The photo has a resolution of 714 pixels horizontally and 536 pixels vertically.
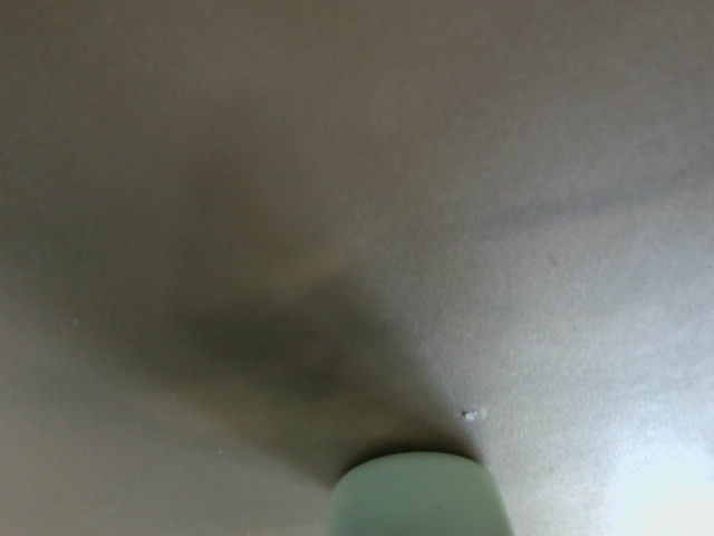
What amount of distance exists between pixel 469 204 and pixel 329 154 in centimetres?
2.8

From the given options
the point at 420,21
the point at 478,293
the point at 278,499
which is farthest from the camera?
the point at 278,499

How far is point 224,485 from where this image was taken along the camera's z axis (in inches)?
7.18

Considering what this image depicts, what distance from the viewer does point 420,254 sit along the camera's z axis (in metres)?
0.106

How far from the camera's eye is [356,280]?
112 millimetres

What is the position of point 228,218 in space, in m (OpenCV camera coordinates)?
(-0.025, -0.009, 0.100)

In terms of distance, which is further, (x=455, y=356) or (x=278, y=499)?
(x=278, y=499)

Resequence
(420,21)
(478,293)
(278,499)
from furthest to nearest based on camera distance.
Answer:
1. (278,499)
2. (478,293)
3. (420,21)

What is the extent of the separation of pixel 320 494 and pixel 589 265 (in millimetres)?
131

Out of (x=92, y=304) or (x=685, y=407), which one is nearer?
(x=92, y=304)

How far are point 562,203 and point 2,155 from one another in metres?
0.101

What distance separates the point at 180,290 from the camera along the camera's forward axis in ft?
0.373

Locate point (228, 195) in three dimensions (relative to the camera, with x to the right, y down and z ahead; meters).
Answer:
(-0.024, -0.013, 0.096)

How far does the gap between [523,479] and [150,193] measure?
15.6cm

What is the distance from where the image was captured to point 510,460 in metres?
0.170

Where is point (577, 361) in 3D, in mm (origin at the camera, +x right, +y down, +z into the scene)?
(56, 24, 132)

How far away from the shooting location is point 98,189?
95 millimetres

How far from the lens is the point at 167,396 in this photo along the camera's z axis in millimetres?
143

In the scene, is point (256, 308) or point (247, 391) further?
point (247, 391)

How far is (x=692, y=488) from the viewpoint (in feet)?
0.615

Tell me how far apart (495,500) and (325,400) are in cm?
6.1

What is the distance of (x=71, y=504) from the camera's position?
194 millimetres

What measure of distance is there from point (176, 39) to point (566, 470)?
0.174 m
